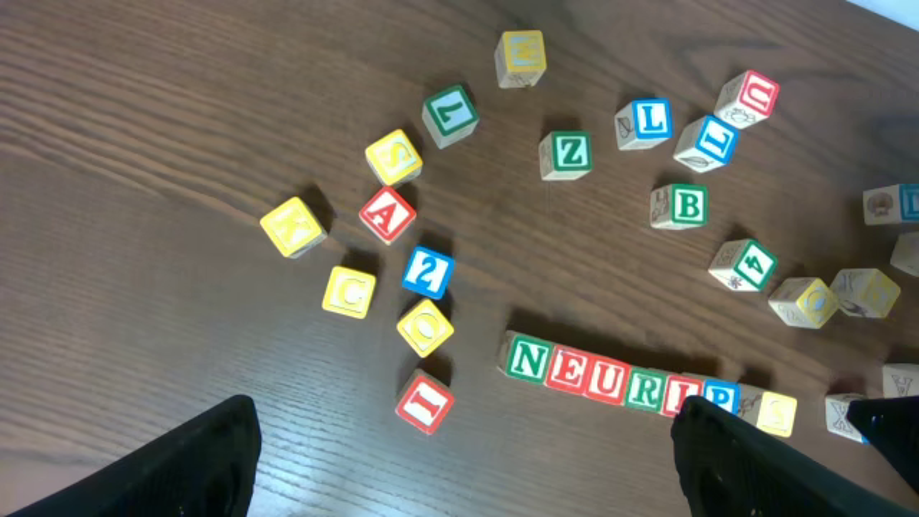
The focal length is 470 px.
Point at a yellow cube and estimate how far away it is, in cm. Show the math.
Location: (425, 329)
Edges: (409, 311), (439, 344)
Span in pixels = sqrt((439 - 409)^2 + (344 - 311)^2) = 45 px
Real span: about 3.1 cm
Depth = focal length * real span / span in pixels = 470 * 3.1 / 45 = 32.4 cm
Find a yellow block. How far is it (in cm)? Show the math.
Location: (394, 158)
Edges: (381, 140), (406, 178)
Span in pixels = sqrt((406 - 381)^2 + (178 - 140)^2) = 45 px
Real span: about 3.1 cm
Depth = focal length * real span / span in pixels = 470 * 3.1 / 45 = 32.4 cm
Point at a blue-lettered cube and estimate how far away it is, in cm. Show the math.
Location: (642, 119)
Edges: (617, 126), (671, 121)
Span in pixels = sqrt((671 - 617)^2 + (126 - 121)^2) = 54 px
Real span: about 4.0 cm
Depth = focal length * real span / span in pixels = 470 * 4.0 / 54 = 34.8 cm
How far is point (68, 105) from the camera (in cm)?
32.2
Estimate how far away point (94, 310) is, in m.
0.318
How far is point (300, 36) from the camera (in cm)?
34.8
